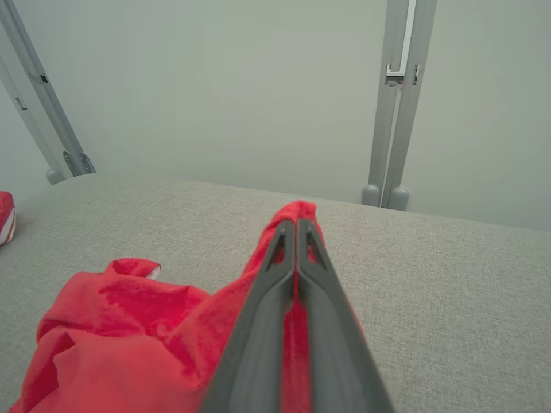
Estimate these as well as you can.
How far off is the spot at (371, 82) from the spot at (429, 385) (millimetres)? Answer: 525 millimeters
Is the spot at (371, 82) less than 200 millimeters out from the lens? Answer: no
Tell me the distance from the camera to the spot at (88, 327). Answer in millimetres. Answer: 183 millimeters
